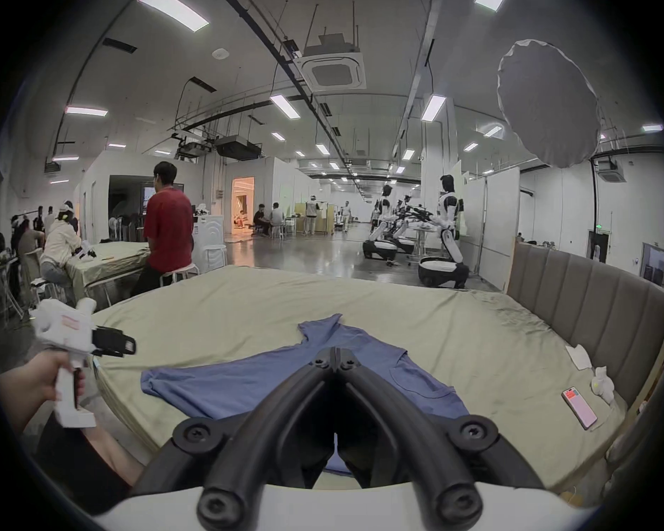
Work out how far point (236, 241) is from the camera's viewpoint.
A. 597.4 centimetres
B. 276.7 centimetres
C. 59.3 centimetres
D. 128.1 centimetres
A
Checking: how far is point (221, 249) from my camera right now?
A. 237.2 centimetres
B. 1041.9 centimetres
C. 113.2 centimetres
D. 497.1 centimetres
A
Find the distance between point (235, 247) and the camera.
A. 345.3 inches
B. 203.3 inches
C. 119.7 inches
B
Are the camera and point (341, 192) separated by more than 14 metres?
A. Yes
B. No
B
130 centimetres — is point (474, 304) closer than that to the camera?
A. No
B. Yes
B
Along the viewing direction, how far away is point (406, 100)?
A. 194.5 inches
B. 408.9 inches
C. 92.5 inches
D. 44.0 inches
A
